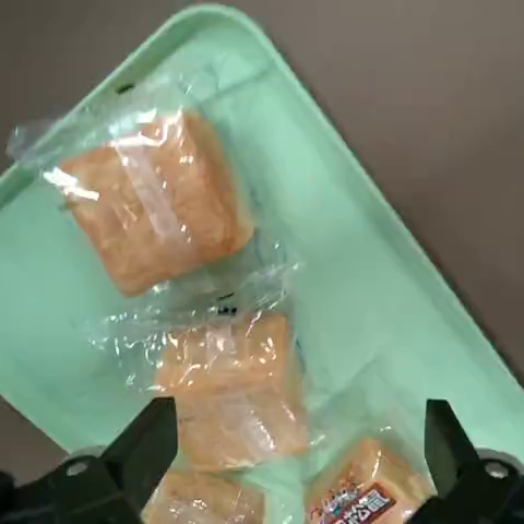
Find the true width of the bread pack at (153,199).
approximately 0.075 m
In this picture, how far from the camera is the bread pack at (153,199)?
approximately 0.200 m
